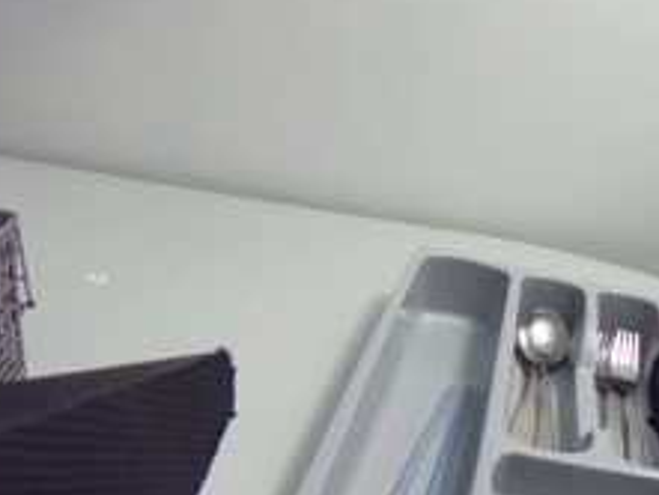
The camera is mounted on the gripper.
The distance between the lens and the surface at [4, 353] is 37.7 cm.
The range from the camera to the surface at [260, 73] is 77.8 cm.
The depth of the surface at [621, 117] is 74.3 cm.
The surface at [380, 231] lies at roughly 76.4 cm from the camera.
The direct distance between the surface at [621, 117] and the surface at [108, 389] works out to 78.3 cm.
Between the surface at [326, 371] and the surface at [499, 448], the object deeper in the scene is the surface at [326, 371].
The surface at [108, 389] lies at roughly 7.4 cm from the camera.
